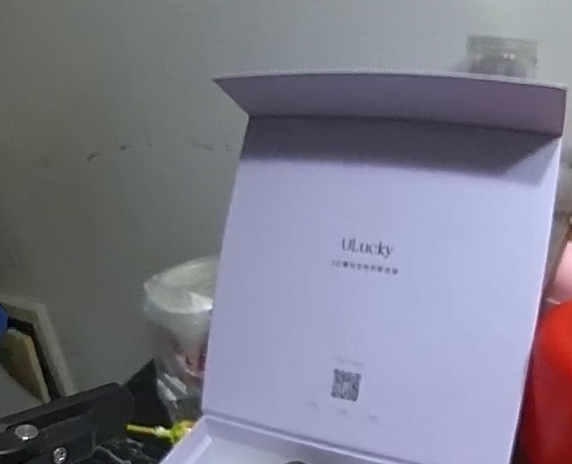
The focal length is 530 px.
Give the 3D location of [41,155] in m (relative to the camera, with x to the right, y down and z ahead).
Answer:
(-0.394, -0.135, 0.777)

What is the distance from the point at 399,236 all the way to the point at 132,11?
18.88 inches

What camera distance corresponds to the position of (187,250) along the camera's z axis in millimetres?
677

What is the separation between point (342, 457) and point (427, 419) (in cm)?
6.6

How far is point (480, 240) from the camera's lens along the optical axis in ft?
1.00

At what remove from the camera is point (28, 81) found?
742mm

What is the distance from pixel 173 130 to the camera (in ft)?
2.06

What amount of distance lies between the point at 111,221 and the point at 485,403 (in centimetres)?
59.7

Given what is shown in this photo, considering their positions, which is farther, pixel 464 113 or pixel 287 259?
pixel 287 259

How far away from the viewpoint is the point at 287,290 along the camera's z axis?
0.36 metres

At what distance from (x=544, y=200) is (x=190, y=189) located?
0.45 meters

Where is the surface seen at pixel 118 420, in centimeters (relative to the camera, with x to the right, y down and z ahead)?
(-5.8, 5.8, 16.1)

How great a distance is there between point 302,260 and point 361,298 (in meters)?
0.05

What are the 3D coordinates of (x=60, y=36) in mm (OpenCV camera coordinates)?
(-336, -291, 680)

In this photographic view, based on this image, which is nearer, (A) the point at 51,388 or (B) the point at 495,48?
(B) the point at 495,48

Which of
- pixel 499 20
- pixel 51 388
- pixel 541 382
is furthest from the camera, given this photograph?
pixel 51 388

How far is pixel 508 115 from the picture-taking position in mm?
296

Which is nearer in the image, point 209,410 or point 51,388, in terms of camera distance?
point 209,410

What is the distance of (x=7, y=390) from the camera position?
87.2cm

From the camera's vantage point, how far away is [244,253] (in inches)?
14.97

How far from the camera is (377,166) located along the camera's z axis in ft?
1.13

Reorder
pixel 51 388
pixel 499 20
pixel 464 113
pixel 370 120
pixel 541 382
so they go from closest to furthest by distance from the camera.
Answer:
pixel 541 382 → pixel 464 113 → pixel 370 120 → pixel 499 20 → pixel 51 388

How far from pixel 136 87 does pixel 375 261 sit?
44.4 centimetres
